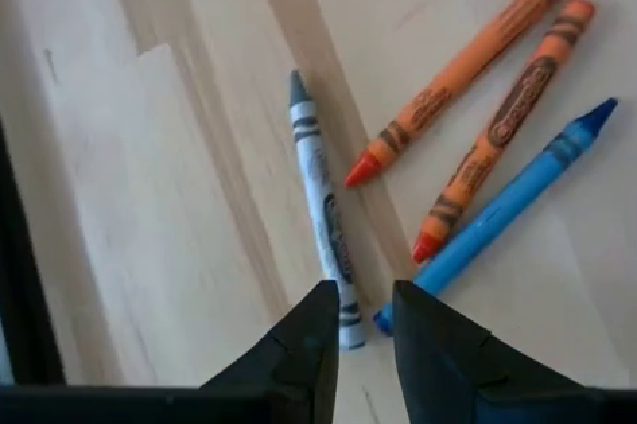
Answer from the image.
(1) Before grasping the grey crayon located at (326, 212), what lateral and vertical alignment move is needed, in millimeters?
Solution: I'd say 11 mm left and 13 mm up.
(2) I want to point straight at the blue crayon located at (504, 212). In my camera view, up or down?
Solution: Go up.
(3) What's the remaining forward stroke to the grey crayon located at (326, 212), in millimeters?
Solution: 34 mm from the fingertips.
